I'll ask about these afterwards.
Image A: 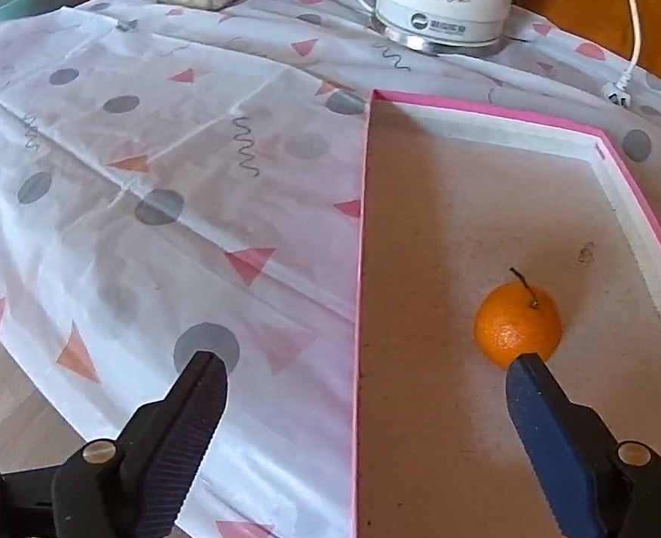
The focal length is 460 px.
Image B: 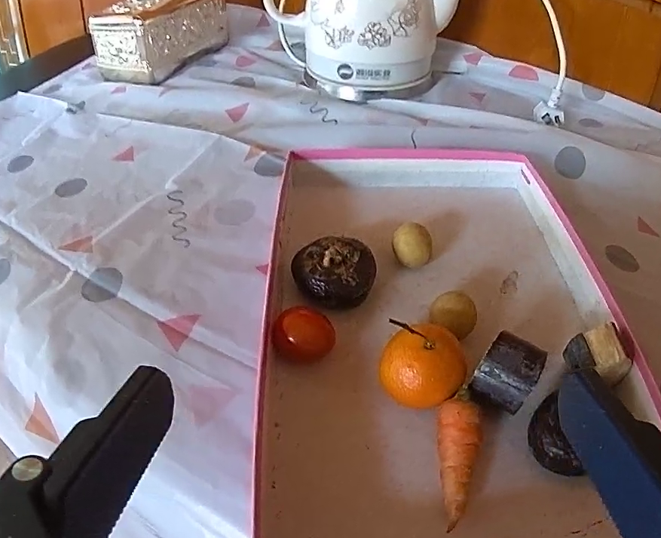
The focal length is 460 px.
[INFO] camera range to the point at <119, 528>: 182 mm
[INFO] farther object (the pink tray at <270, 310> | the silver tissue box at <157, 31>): the silver tissue box
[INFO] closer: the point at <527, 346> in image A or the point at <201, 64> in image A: the point at <527, 346> in image A
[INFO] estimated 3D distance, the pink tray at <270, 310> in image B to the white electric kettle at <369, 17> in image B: 327 mm
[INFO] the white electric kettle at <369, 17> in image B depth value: 409 mm
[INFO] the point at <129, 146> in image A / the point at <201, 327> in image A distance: 161 mm
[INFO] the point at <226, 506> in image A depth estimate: 173 mm
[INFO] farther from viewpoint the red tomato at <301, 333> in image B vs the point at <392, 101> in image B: the point at <392, 101> in image B
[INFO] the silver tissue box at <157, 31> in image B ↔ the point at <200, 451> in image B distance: 491 mm
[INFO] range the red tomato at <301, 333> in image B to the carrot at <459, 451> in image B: 92 mm
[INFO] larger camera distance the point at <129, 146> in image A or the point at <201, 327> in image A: the point at <129, 146> in image A
